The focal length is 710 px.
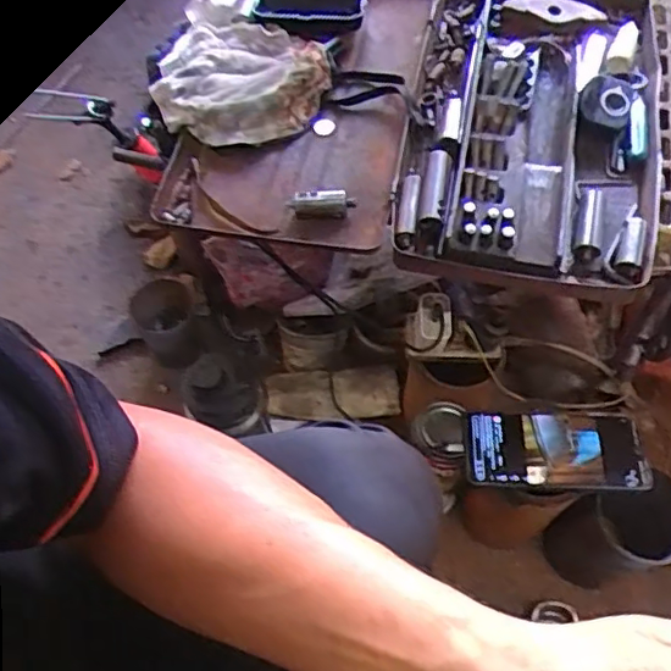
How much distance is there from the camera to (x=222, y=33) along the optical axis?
2.410 ft

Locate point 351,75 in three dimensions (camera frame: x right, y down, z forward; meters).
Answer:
(0.016, -0.257, 0.701)

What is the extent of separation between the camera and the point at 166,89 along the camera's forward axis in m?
0.696

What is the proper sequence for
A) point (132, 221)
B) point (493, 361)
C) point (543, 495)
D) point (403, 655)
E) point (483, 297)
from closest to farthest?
point (403, 655)
point (543, 495)
point (493, 361)
point (483, 297)
point (132, 221)

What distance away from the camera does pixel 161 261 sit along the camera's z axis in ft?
3.415

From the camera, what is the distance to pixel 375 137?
26.06 inches

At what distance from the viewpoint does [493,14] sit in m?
0.703

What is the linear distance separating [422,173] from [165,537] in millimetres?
385

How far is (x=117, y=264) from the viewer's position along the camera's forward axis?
105.0 centimetres

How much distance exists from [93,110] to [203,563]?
0.618 m

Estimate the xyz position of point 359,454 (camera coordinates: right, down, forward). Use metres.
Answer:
(0.014, 0.070, 0.415)

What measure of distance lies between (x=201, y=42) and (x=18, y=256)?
0.500 meters

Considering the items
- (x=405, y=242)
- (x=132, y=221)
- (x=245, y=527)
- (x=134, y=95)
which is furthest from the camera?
(x=134, y=95)

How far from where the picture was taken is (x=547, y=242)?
0.560m

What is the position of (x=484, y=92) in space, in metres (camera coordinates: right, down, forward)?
(0.133, -0.217, 0.633)

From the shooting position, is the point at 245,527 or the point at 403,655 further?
the point at 245,527

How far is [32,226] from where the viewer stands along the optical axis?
1.082m

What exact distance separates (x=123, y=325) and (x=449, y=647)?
2.621ft

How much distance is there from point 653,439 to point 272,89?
1.961ft

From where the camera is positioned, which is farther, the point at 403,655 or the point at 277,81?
the point at 277,81

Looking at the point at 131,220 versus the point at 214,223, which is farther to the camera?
the point at 131,220

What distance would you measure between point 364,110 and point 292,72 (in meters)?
0.077

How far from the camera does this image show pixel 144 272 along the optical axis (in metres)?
1.038
